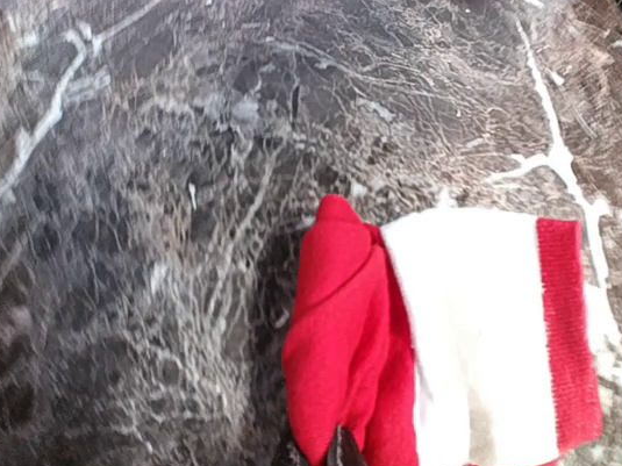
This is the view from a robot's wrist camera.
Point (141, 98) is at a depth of 0.144 m.
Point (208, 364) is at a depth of 0.108 m.
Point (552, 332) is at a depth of 0.098 m.
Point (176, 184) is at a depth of 0.130 m.
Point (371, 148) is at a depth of 0.141 m.
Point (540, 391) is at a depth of 0.092 m.
